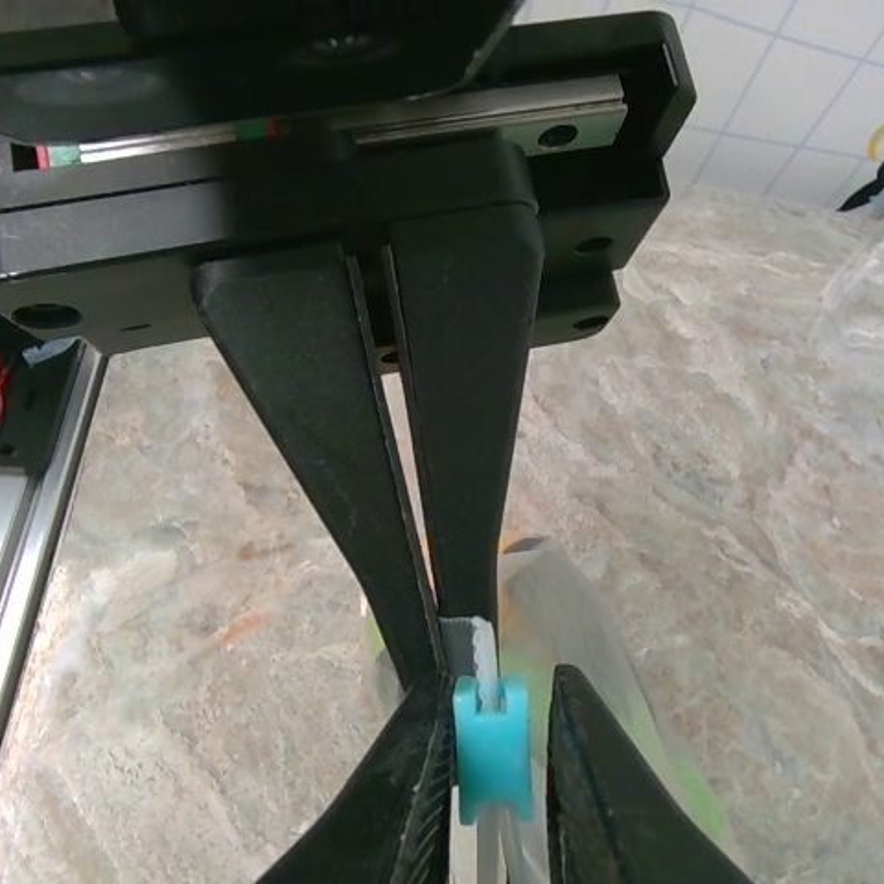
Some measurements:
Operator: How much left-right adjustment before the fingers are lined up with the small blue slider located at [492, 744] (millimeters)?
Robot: 1 mm left.
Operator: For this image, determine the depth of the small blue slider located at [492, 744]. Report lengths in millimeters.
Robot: Approx. 84 mm.
